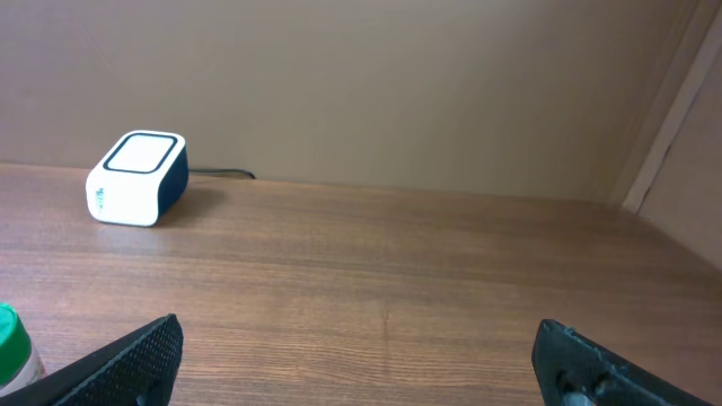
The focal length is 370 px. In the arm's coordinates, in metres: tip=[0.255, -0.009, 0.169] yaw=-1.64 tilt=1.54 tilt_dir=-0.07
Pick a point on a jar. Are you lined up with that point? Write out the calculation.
Jar: pixel (20, 365)
Where the gripper would land, going straight down: below the image
Offset right in the image ≈ -0.181 m
Offset up in the image ≈ 0.073 m
Image right, in the arm's axes = (cos(yaw), sin(yaw)) = (cos(-1.64), sin(-1.64)) = (-0.069, -0.998)
Image up, in the arm's axes = (-sin(yaw), cos(yaw)) = (0.998, -0.069)
Move = offset right * image right + offset up * image up = -0.181 * (-0.069, -0.998) + 0.073 * (0.998, -0.069) = (0.085, 0.176) m
Goal = tip + move = (0.255, -0.009) + (0.085, 0.176) = (0.340, 0.167) m
Length of the move = sqrt(0.085^2 + 0.176^2) = 0.195 m
Lined up (within 0.02 m)? 0.195 >= 0.02, so no
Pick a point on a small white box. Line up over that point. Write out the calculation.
Small white box: pixel (137, 184)
Where the gripper would land, going straight down: below the image
Offset right in the image ≈ -0.261 m
Offset up in the image ≈ 0.333 m
Image right, in the arm's axes = (cos(yaw), sin(yaw)) = (cos(-1.64), sin(-1.64)) = (-0.069, -0.998)
Image up, in the arm's axes = (-sin(yaw), cos(yaw)) = (0.998, -0.069)
Move = offset right * image right + offset up * image up = -0.261 * (-0.069, -0.998) + 0.333 * (0.998, -0.069) = (0.350, 0.238) m
Goal = tip + move = (0.255, -0.009) + (0.350, 0.238) = (0.605, 0.229) m
Length of the move = sqrt(0.350^2 + 0.238^2) = 0.423 m
Lined up to begin with (within 0.02 m)? 0.423 >= 0.02, so no
